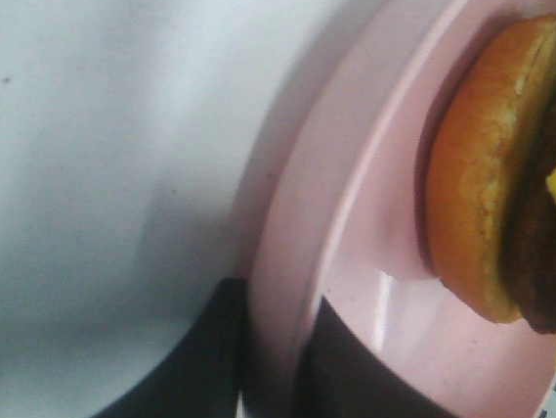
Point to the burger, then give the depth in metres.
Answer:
(493,176), 0.136 metres

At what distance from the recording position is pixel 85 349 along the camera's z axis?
101 mm

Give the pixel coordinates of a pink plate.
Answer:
(381, 263)

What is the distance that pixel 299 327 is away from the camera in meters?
0.093

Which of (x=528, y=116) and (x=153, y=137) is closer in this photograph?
(x=153, y=137)

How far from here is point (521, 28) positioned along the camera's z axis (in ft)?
0.452

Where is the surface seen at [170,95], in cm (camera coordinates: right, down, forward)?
(-2.1, -2.2, 9.5)

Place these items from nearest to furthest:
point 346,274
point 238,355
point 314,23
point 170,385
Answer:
point 170,385, point 238,355, point 314,23, point 346,274

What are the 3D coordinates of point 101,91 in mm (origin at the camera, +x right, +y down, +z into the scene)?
(-32, -21, 86)

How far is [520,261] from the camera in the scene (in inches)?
5.51

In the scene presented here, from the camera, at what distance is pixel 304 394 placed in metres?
0.090

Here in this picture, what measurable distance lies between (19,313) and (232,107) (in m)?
0.058

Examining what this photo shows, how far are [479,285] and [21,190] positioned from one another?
0.125 meters

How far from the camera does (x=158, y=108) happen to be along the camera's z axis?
0.309 feet

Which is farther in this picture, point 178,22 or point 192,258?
point 192,258

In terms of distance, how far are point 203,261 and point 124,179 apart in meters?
0.030

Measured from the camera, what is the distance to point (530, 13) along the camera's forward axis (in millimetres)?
147

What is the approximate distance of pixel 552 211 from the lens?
0.131 metres

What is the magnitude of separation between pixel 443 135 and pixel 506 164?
1.9 centimetres
